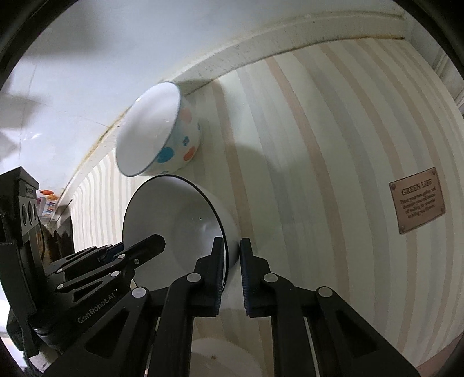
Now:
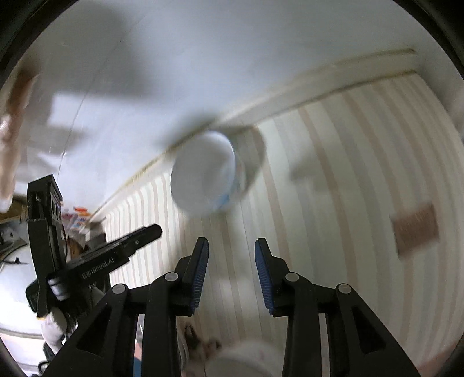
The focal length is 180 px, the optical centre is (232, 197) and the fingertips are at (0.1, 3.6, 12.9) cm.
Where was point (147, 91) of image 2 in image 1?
[97, 44]
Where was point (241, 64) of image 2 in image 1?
[201, 11]
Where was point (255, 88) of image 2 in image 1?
[215, 36]
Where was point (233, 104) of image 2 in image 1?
[190, 55]
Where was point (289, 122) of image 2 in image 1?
[256, 76]
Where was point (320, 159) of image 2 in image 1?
[295, 115]
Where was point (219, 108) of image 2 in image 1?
[176, 61]
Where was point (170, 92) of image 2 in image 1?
[122, 44]
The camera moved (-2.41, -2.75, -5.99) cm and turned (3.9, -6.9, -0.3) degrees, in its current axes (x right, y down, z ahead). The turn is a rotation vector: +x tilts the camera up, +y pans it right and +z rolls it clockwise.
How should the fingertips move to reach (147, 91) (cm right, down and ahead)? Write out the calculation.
Same point in image 1: (97, 44)
Lens distortion: too large to triangulate
Depth by eye ≈ 23.0 cm
Right of the camera ≈ -13.7 cm
Down from the camera ≈ -17.2 cm
From the fingertips = (right, down, depth) - fingertips = (-13.7, -17.2, 23.0) - (0.1, 3.6, 12.9) = (-13.8, -20.8, 10.1) cm
Is that point where the fingertips would close? no
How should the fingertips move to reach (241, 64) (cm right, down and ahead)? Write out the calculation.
Same point in image 1: (201, 11)
Lens distortion: too large to triangulate
Depth by eye ≈ 22.3 cm
Right of the camera ≈ 1.5 cm
Down from the camera ≈ -20.5 cm
From the fingertips = (right, down, depth) - fingertips = (1.5, -20.5, 22.3) - (0.1, 3.6, 12.9) = (1.4, -24.1, 9.4) cm
Is that point where the fingertips would close? no
